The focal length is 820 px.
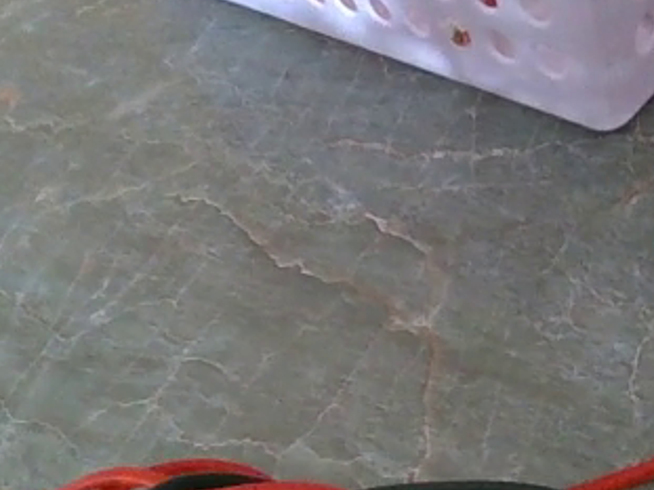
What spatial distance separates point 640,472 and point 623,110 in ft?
0.29

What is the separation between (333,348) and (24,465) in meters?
0.08

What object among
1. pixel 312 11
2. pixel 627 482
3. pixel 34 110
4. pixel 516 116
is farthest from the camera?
pixel 34 110

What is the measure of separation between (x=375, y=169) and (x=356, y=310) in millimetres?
47

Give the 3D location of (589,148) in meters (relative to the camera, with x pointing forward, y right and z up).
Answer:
(0.196, 0.064, 0.024)

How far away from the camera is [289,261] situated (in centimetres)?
21.2

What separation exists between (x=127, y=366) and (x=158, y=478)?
0.163 ft

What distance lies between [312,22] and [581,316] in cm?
14.4

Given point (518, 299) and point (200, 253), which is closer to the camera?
point (518, 299)

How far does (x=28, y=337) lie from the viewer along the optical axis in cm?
23.4

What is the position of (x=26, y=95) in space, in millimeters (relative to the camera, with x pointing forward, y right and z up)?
(331, -115, 57)

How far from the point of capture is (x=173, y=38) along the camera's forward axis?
0.31 metres

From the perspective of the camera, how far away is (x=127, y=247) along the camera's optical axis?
24.3 cm

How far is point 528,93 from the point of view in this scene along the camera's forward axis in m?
0.20

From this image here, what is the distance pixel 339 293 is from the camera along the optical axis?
19.8 centimetres

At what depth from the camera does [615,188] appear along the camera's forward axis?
0.606 ft

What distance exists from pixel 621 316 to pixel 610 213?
0.094ft

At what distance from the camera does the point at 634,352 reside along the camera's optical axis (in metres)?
0.16

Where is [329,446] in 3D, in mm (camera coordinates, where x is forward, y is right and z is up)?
(171, 1, -42)

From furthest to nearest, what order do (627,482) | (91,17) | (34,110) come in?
1. (91,17)
2. (34,110)
3. (627,482)

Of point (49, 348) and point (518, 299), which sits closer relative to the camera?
point (518, 299)

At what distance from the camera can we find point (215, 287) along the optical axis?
21.7 cm

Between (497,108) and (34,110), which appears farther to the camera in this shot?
(34,110)
